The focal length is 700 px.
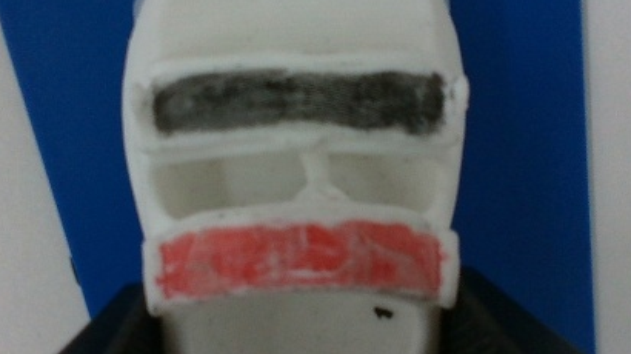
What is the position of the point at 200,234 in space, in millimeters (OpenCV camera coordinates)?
(-15, 7, 90)

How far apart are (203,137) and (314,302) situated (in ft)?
0.085

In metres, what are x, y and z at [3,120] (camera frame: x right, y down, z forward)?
(-0.061, -0.011, 0.134)

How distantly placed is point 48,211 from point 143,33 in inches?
2.37

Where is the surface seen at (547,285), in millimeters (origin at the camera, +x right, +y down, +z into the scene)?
(52, 24, 159)

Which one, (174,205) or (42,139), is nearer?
(174,205)

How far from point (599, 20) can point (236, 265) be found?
9.5 centimetres

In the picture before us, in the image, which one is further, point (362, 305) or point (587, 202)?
point (587, 202)

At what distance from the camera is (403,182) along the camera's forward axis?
9.8 centimetres

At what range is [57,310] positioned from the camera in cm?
14.7

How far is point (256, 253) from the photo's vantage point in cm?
8.7

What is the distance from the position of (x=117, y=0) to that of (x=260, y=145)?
0.057 m

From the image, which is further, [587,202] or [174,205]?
[587,202]

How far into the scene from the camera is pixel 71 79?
0.134m

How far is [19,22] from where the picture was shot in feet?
0.427

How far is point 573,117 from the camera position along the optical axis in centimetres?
14.7

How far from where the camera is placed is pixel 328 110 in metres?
0.091

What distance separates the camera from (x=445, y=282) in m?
0.100

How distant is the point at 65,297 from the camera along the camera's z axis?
14.7cm

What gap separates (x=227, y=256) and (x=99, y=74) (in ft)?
0.207

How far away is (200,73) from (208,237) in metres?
0.022
